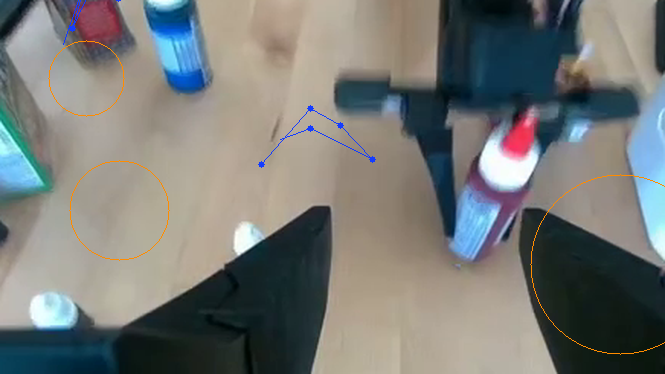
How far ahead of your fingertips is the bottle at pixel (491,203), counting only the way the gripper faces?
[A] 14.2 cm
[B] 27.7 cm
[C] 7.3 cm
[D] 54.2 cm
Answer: A
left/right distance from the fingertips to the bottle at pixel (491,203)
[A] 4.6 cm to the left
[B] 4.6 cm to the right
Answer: B
